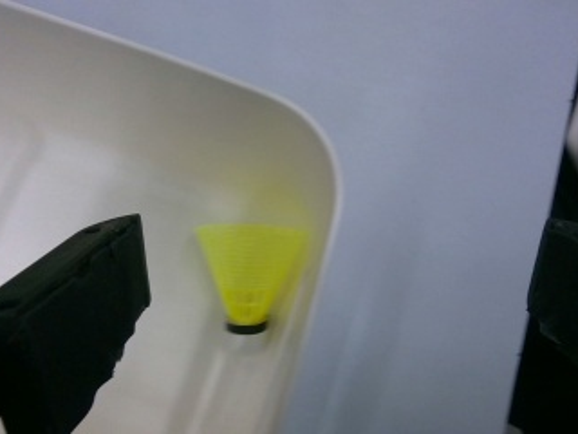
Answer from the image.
| further back: the yellow shuttlecock seen at 250,272 or point 483,20 | Point 483,20. |
| sensor-to-point 423,165 distance | 285 mm. |
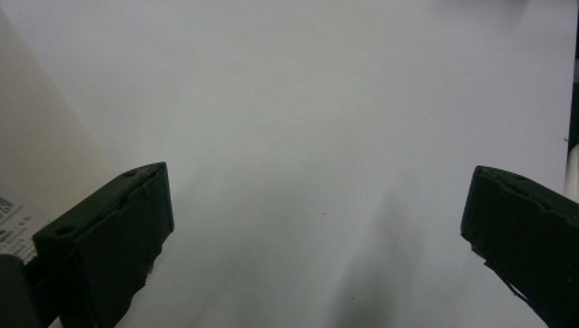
| further back: point 369,304 or point 559,67 | Point 559,67. |
| sensor-to-point 83,51 distance | 192 mm. |
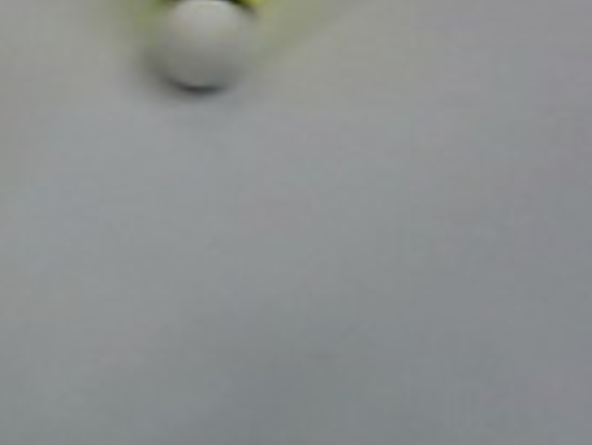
| further back: point 408,300 or point 421,131 | Point 421,131. |
| sensor-to-point 490,317 distance | 231 mm. |
